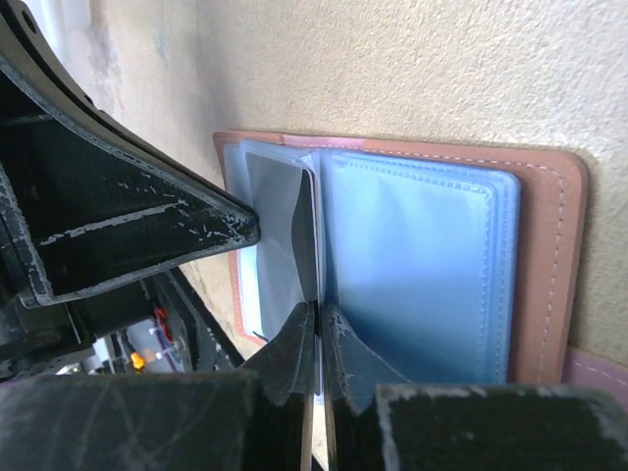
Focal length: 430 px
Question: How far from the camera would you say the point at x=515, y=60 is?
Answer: 80 millimeters.

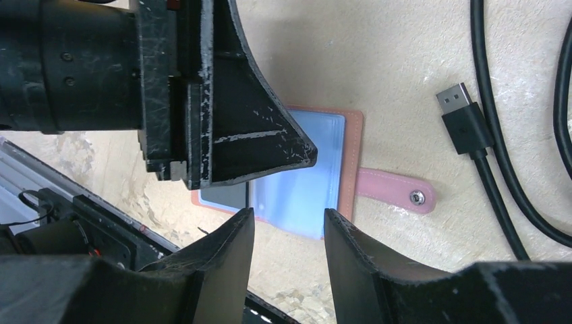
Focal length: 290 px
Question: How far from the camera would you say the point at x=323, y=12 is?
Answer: 204 millimeters.

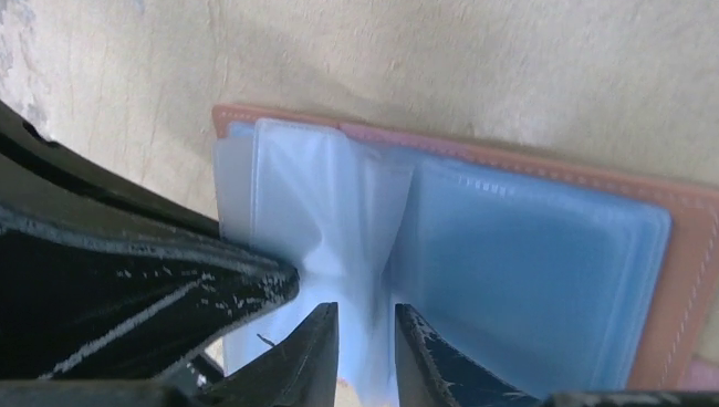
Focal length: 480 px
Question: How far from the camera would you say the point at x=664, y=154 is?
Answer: 99 millimeters.

